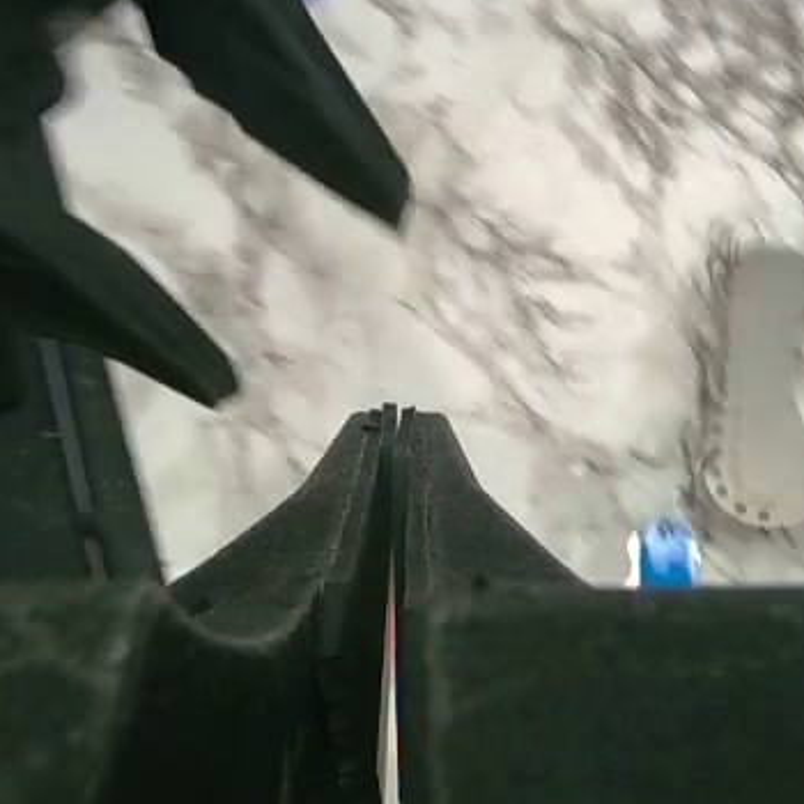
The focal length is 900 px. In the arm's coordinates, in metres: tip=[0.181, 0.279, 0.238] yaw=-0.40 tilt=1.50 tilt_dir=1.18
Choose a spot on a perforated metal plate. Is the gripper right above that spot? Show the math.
Perforated metal plate: pixel (779, 481)
Spot straight below the gripper: (497, 729)
Offset right in the image ≈ 0.120 m
Offset up in the image ≈ 0.090 m
Image right, in the arm's axes = (cos(yaw), sin(yaw)) = (cos(-0.40), sin(-0.40)) = (0.921, -0.389)
Image up, in the arm's axes = (-sin(yaw), cos(yaw)) = (0.389, 0.921)
Move = offset right × image right + offset up × image up = 0.120 × (0.921, -0.389) + 0.090 × (0.389, 0.921) = (0.146, 0.036) m
Goal = tip + move = (0.181, 0.279) + (0.146, 0.036) = (0.327, 0.315) m
Length of the move = √(0.146² + 0.036²) = 0.150 m
Lined up (within 0.02 m)? 0.150 ≥ 0.02, so no
